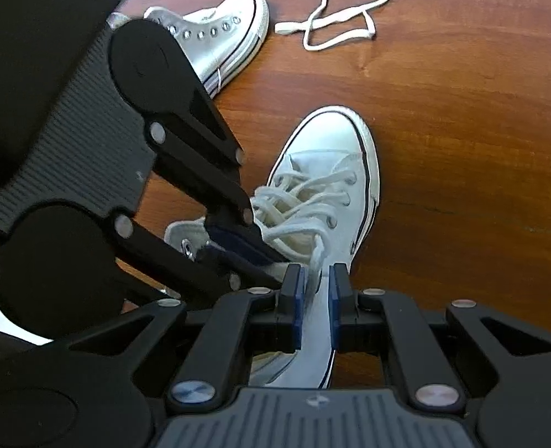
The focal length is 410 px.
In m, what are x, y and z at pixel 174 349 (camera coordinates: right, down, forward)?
(-0.022, 0.027, 0.083)

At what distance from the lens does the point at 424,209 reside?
30.2cm

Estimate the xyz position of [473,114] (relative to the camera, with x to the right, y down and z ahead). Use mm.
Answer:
(173, -93, 322)

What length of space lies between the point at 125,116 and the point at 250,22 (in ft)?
1.24

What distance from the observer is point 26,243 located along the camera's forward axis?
105 mm

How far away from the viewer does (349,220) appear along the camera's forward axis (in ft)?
0.88

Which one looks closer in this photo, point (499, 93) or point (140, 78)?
point (140, 78)

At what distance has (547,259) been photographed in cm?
24.8

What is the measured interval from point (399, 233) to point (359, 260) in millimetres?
36

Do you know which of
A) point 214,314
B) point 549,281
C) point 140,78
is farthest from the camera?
point 549,281

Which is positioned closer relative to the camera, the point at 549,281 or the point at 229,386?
the point at 229,386

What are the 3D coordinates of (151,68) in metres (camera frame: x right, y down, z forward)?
(-0.049, -0.059, 0.147)

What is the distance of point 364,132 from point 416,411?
11.03 inches

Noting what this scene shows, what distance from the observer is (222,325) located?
0.09 m

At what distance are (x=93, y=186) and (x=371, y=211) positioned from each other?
0.715 ft

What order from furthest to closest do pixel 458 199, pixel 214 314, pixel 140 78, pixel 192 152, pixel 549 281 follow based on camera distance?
1. pixel 458 199
2. pixel 549 281
3. pixel 192 152
4. pixel 140 78
5. pixel 214 314

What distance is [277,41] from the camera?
46.5 centimetres

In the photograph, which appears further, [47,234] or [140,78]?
[140,78]

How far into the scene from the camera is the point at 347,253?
26.3cm

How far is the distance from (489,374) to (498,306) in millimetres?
222

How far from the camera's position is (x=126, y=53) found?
137mm

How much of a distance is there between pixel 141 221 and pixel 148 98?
0.28m

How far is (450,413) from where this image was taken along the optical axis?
5.2 centimetres
